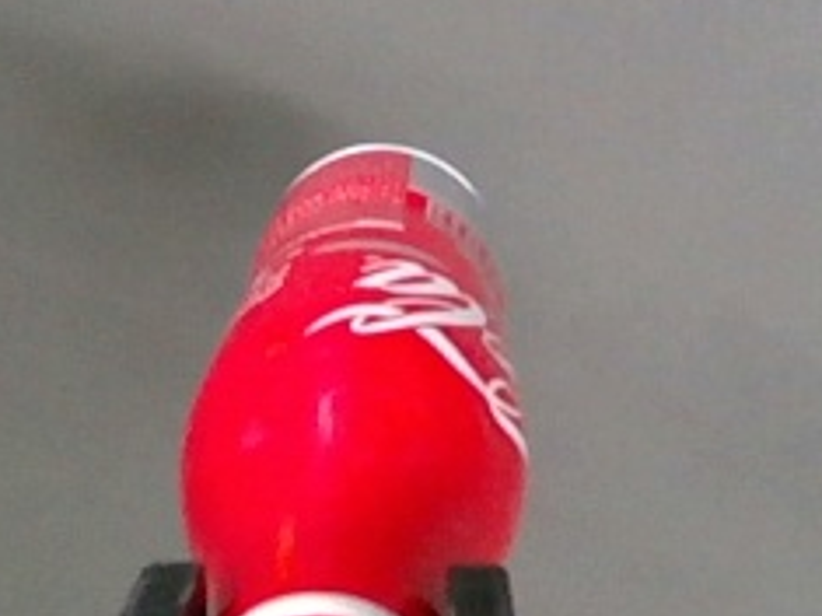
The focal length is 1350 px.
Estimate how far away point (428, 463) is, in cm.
16.5
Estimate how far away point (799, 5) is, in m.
0.445
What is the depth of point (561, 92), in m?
0.458
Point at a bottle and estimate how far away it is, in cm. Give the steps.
Position in the image: (355, 463)
Edges: (192, 546), (507, 552)
Size in the image = √((507 - 192)² + (552 - 546)²) = 315 px
Physical size ≈ 4.0 cm
Distance from the camera = focal length · physical size / size in the image = 1350 · 4.0 / 315 = 17.1 cm
